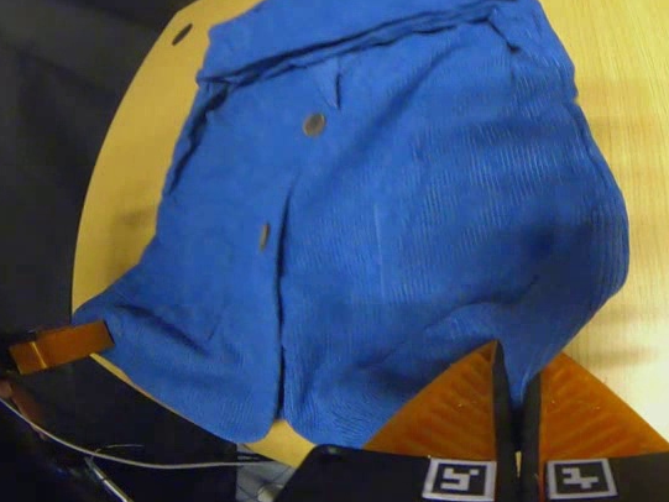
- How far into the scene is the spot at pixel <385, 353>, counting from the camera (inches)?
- ~8.6 in
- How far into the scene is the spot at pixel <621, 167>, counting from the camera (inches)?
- ~6.9 in
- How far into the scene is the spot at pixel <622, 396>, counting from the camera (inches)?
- ~6.1 in
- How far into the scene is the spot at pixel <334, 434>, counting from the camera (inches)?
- ~9.0 in
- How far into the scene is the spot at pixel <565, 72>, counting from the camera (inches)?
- ~7.5 in
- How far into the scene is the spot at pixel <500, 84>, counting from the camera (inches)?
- ~8.7 in
